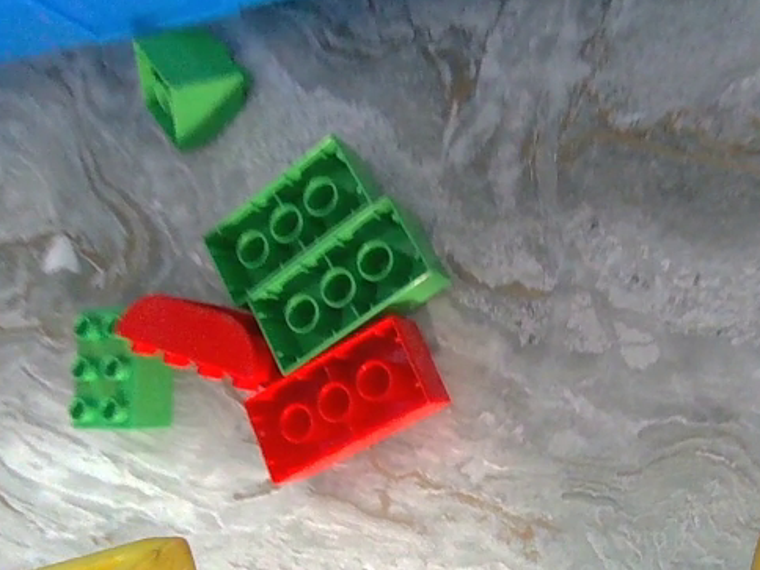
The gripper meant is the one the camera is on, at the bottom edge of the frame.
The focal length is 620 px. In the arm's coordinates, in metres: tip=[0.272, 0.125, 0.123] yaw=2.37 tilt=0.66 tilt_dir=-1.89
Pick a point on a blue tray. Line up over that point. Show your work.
Blue tray: pixel (32, 5)
Where the gripper would land: (583, 488)
Gap right in the picture ~ -0.188 m
Gap up in the picture ~ 0.178 m
Picture right, in the arm's axes = (cos(yaw), sin(yaw)) = (cos(2.37), sin(2.37)) = (-0.717, 0.697)
Picture up, in the arm's axes = (-sin(yaw), cos(yaw)) = (-0.697, -0.717)
Move = gap right * picture right + gap up * picture up = -0.188 * (-0.717, 0.697) + 0.178 * (-0.697, -0.717) = (0.011, -0.259) m
New position = tip + move = (0.272, 0.125) + (0.011, -0.259) = (0.283, -0.134) m
Length of the move = sqrt(0.011**2 + (-0.259)**2) = 0.259 m
Already lined up (within 0.02 m)? 0.259 >= 0.02, so no
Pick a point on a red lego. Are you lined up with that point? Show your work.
Red lego: pixel (374, 385)
Where the gripper would land: (583, 488)
Gap right in the picture ~ -0.063 m
Gap up in the picture ~ 0.033 m
Picture right, in the arm's axes = (cos(yaw), sin(yaw)) = (cos(2.37), sin(2.37)) = (-0.717, 0.697)
Picture up, in the arm's axes = (-sin(yaw), cos(yaw)) = (-0.697, -0.717)
Move = gap right * picture right + gap up * picture up = -0.063 * (-0.717, 0.697) + 0.033 * (-0.697, -0.717) = (0.022, -0.068) m
New position = tip + move = (0.272, 0.125) + (0.022, -0.068) = (0.294, 0.057) m
Length of the move = sqrt(0.022**2 + (-0.068)**2) = 0.071 m
Lined up (within 0.02 m)? 0.071 >= 0.02, so no
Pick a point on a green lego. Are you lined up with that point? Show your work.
Green lego: pixel (377, 264)
Where the gripper would land: (583, 488)
Gap right in the picture ~ -0.063 m
Gap up in the picture ~ 0.075 m
Picture right, in the arm's axes = (cos(yaw), sin(yaw)) = (cos(2.37), sin(2.37)) = (-0.717, 0.697)
Picture up, in the arm's axes = (-sin(yaw), cos(yaw)) = (-0.697, -0.717)
Move = gap right * picture right + gap up * picture up = -0.063 * (-0.717, 0.697) + 0.075 * (-0.697, -0.717) = (-0.007, -0.098) m
New position = tip + move = (0.272, 0.125) + (-0.007, -0.098) = (0.265, 0.027) m
Length of the move = sqrt((-0.007)**2 + (-0.098)**2) = 0.098 m
Lined up (within 0.02 m)? 0.098 >= 0.02, so no
